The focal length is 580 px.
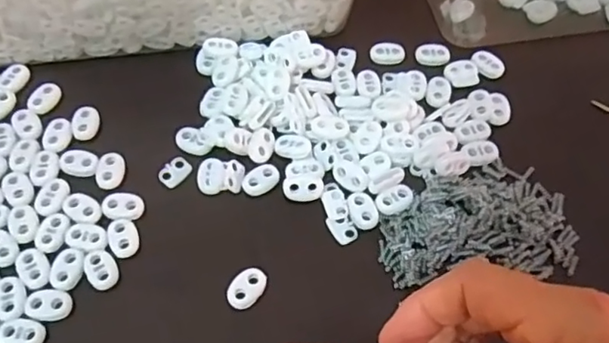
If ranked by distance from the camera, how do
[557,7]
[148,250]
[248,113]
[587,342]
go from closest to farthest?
[587,342] < [148,250] < [248,113] < [557,7]

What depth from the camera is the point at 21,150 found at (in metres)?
0.337

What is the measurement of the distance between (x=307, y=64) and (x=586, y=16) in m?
0.204

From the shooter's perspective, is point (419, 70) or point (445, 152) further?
point (419, 70)

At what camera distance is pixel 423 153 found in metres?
0.334

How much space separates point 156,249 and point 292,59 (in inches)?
5.69

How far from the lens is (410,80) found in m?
0.373

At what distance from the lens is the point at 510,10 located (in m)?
0.411

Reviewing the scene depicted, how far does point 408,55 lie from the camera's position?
387 mm

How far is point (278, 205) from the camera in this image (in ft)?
1.065

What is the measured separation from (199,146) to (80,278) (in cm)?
9.8

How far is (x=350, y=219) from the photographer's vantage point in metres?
0.321

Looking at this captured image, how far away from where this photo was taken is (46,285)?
0.295 metres

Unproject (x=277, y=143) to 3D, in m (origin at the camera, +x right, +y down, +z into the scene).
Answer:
(-0.016, -0.016, 0.341)

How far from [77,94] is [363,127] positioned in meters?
0.181

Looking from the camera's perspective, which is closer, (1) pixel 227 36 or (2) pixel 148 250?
(2) pixel 148 250

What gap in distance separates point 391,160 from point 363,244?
0.053m

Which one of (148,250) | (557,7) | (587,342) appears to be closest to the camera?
(587,342)

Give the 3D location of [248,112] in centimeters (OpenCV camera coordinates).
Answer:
(-3.4, -3.5, 34.7)

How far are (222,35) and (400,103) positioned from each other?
0.409ft

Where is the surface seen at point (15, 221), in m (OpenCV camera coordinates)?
(-0.156, 0.027, 0.313)

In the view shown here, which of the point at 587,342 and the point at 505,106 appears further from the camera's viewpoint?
the point at 505,106

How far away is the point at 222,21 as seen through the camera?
364mm
